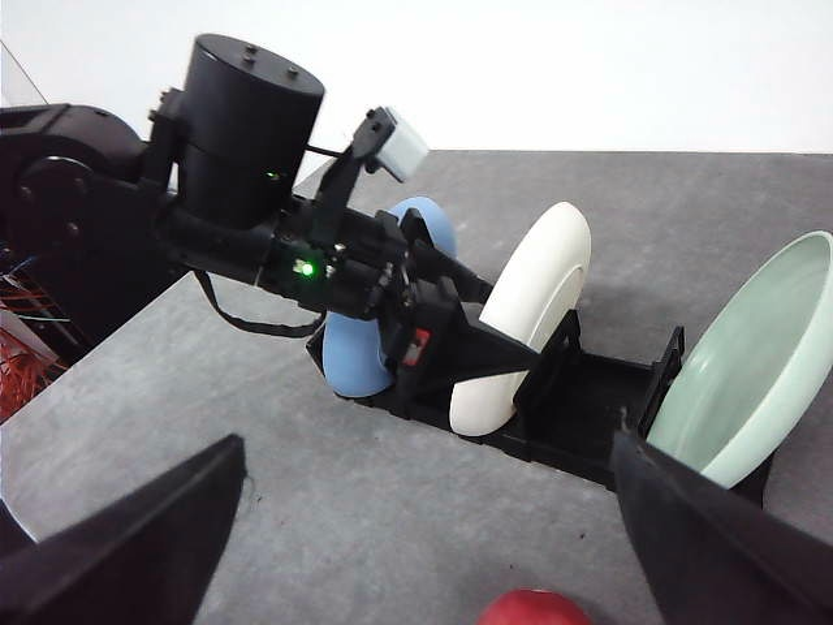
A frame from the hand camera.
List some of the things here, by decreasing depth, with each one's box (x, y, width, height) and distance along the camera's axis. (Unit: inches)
blue plate: [323, 197, 134, 200], 19.3 in
white plate: [647, 232, 186, 255], 16.4 in
white plate: [449, 202, 142, 234], 15.2 in

